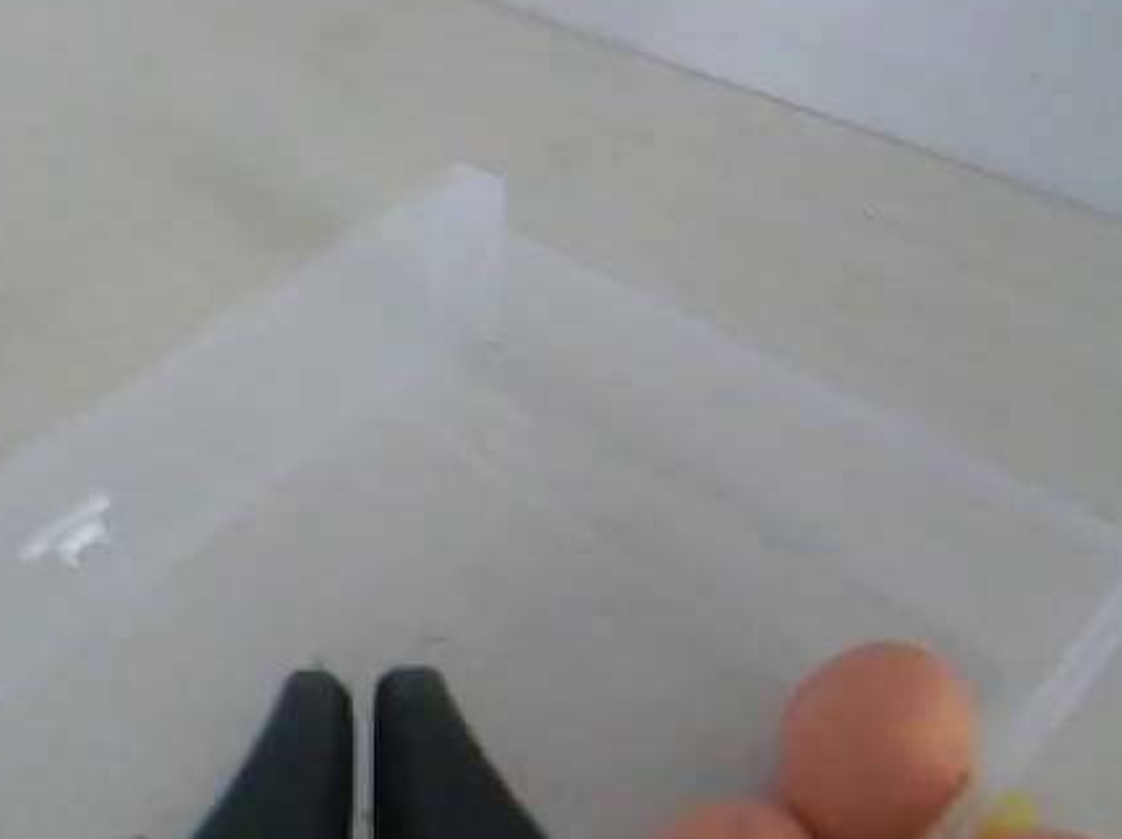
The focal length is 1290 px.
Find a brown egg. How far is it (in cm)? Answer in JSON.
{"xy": [880, 725], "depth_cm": 29.1}
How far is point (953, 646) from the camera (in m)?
0.354
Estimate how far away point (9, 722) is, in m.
0.364
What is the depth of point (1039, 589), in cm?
36.5
